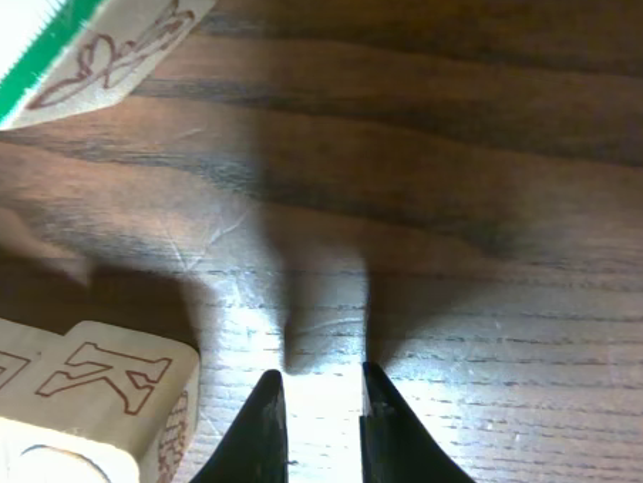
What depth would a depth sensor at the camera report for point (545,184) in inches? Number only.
3.2
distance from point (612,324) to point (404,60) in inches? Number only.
2.5
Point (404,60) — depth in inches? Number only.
3.0
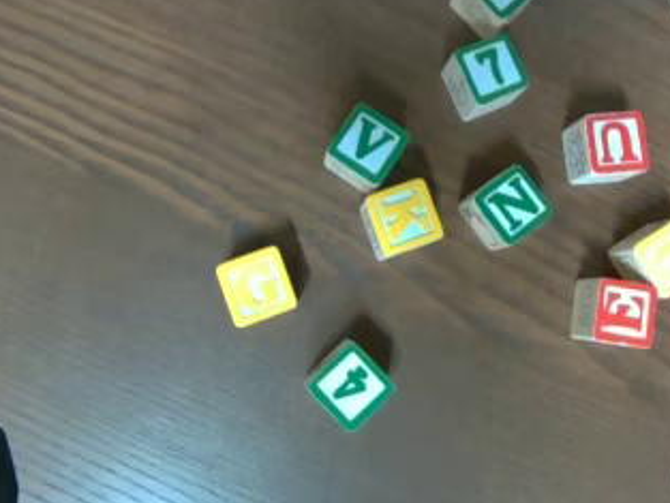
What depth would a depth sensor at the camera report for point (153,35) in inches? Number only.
14.0
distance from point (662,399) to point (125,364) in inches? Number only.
10.7
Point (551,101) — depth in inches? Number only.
14.5
